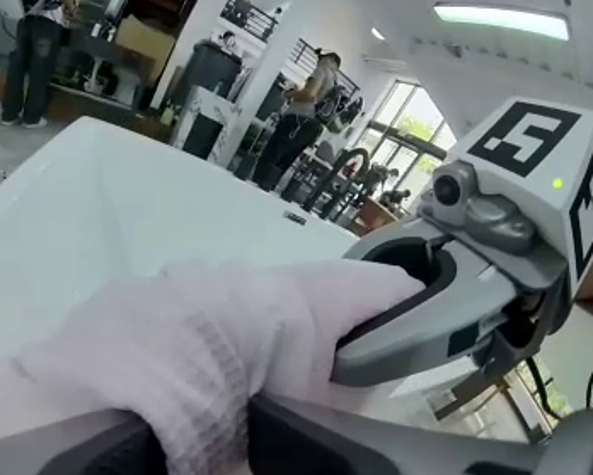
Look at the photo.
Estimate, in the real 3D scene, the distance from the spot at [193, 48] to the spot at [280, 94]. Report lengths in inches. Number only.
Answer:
45.3
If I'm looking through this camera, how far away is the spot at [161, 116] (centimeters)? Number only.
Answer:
249.6
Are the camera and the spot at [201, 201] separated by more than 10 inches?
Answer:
Yes.
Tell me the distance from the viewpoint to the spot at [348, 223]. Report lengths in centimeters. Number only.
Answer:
484.8
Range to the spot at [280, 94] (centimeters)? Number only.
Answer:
307.0
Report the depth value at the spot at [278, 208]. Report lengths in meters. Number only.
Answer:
0.904
